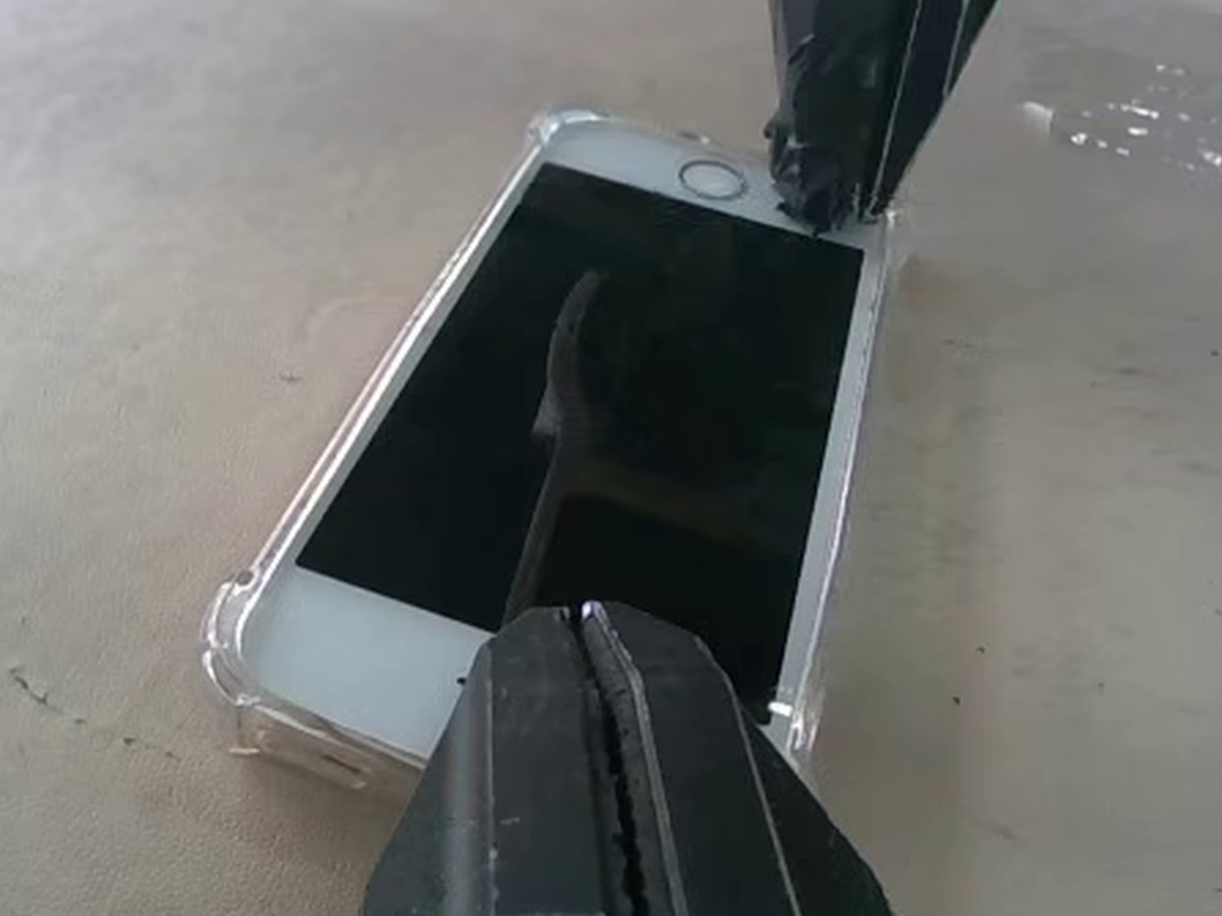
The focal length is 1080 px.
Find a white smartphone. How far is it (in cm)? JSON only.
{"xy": [662, 479], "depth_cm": 12.9}
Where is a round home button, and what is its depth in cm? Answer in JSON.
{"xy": [706, 179], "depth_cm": 16.7}
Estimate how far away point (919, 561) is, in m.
0.132
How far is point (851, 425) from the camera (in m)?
0.138
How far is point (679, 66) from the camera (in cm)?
20.1
